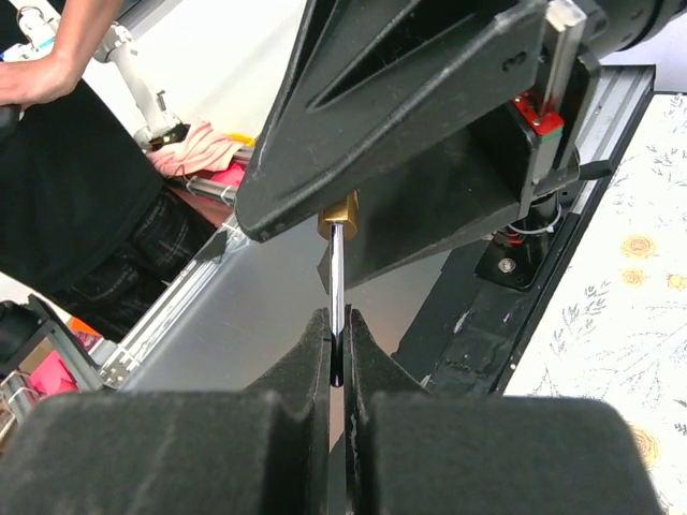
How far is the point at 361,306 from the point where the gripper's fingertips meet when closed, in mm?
425

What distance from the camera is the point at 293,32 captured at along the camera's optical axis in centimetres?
253.9

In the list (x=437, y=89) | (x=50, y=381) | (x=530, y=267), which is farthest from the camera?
(x=50, y=381)

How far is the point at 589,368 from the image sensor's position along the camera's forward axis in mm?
410

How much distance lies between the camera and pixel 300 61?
110mm

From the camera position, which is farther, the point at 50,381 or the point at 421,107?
the point at 50,381

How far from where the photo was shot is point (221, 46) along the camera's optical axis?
88.30 inches

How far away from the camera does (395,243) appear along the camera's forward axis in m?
0.158

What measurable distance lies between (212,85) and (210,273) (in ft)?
6.145

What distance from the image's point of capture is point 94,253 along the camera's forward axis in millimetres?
866

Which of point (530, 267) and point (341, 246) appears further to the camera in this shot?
point (530, 267)

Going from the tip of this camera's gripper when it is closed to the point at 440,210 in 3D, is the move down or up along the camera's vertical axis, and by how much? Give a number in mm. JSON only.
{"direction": "up", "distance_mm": 38}

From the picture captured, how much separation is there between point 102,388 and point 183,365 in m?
0.147

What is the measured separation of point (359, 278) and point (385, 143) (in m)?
0.071

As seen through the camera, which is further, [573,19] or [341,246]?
[341,246]

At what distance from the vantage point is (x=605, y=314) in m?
0.434

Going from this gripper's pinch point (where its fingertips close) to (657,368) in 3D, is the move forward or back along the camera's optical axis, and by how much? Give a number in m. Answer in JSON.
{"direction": "forward", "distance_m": 0.238}

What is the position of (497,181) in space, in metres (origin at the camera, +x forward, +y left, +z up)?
(0.156, -0.057, 0.030)

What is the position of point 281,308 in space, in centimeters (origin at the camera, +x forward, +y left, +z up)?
(63.1, 9.3, -6.9)

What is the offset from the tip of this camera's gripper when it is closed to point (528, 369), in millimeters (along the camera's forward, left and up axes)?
(284, -192, -92)

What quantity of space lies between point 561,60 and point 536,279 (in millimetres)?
429

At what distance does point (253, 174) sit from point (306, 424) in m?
0.078

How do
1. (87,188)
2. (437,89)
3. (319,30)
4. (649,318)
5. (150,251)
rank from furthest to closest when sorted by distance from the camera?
(150,251) > (87,188) > (649,318) > (319,30) > (437,89)

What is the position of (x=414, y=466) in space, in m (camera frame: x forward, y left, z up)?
(0.031, -0.005, -0.015)

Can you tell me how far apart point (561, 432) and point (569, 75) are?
10.6cm

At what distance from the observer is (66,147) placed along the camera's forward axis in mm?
774

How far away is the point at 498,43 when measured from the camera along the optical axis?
0.266 feet
